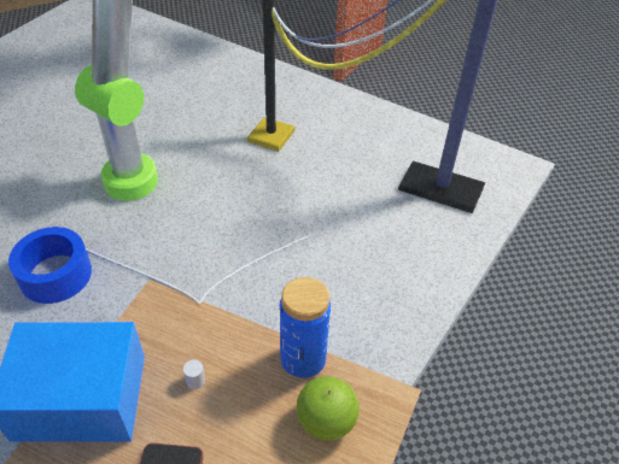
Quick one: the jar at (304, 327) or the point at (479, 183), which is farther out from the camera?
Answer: The point at (479, 183)
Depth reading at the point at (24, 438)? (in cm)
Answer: 73.7 cm
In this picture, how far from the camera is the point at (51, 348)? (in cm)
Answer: 74.1 cm
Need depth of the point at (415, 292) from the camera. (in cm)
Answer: 92.2 cm
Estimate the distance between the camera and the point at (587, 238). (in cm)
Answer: 220.8 cm
